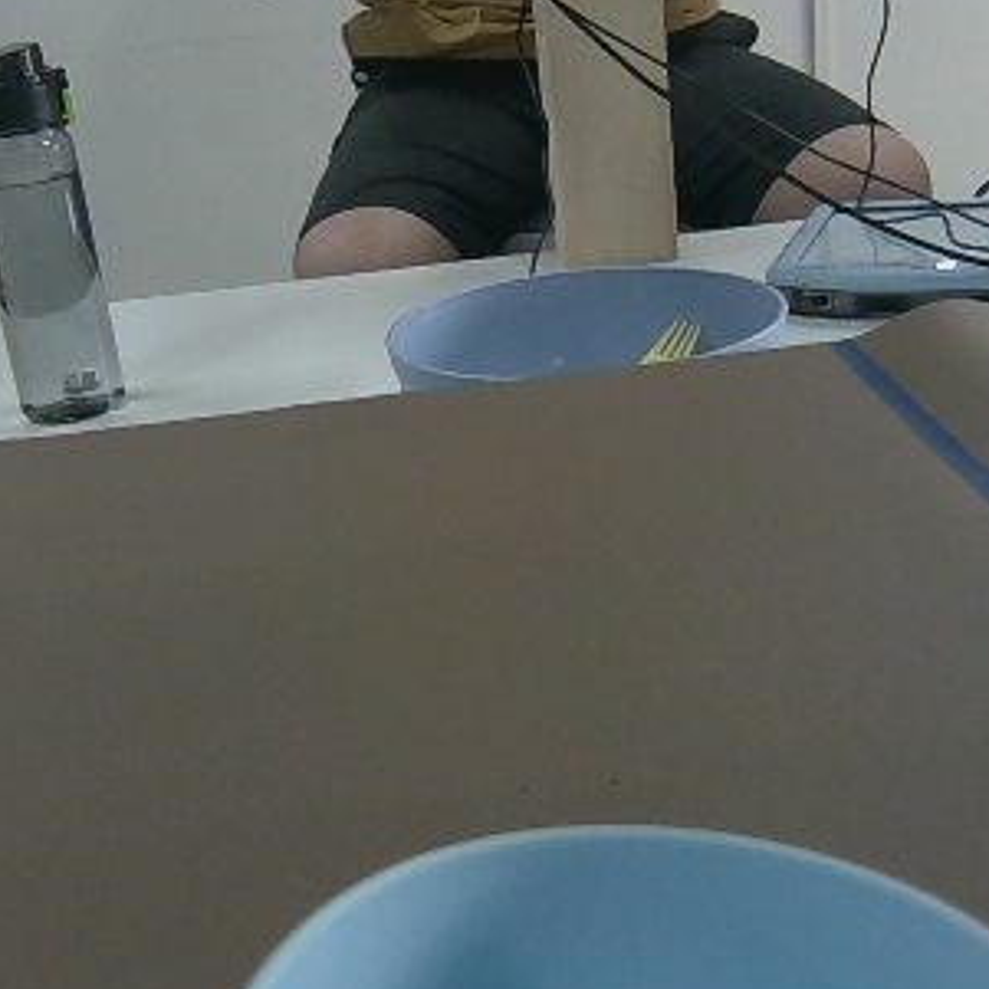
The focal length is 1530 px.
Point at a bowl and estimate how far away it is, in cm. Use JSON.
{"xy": [570, 320], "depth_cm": 82.8}
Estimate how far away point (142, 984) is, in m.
0.312
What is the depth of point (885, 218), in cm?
114.9
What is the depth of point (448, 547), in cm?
50.0
